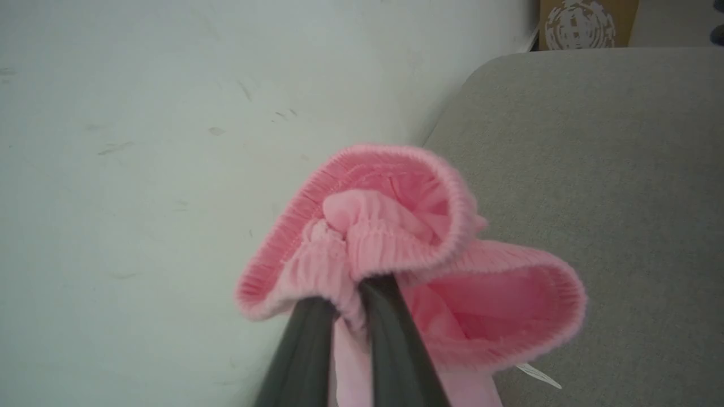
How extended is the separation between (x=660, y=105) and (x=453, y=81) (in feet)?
1.223

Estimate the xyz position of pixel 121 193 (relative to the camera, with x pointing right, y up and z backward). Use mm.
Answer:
(-236, 4, -268)

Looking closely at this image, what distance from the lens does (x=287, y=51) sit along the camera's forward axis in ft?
1.111

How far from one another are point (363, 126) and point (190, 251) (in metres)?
0.319

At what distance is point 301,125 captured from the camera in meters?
0.392

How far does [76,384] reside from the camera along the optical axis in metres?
0.293

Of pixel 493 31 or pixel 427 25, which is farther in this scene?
pixel 493 31

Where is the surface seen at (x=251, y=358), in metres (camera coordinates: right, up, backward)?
(-0.194, -0.289, -0.492)

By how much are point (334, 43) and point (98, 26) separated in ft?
0.833

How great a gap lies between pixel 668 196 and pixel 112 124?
58.0cm

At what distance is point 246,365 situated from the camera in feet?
1.601

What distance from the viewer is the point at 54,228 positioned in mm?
239

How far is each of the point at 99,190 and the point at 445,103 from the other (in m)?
0.632

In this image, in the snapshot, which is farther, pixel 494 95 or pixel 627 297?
pixel 494 95

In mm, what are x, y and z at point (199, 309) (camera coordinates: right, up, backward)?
(-222, -156, -379)

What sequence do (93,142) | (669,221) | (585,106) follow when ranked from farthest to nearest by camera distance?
1. (585,106)
2. (669,221)
3. (93,142)

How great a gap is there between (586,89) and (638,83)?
0.067 metres

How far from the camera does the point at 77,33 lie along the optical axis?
209mm

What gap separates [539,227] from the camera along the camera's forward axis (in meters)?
0.333

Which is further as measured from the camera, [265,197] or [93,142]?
[265,197]

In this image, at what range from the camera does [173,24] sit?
25.2 cm

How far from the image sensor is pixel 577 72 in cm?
45.9

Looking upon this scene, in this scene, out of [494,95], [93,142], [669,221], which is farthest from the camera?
[494,95]
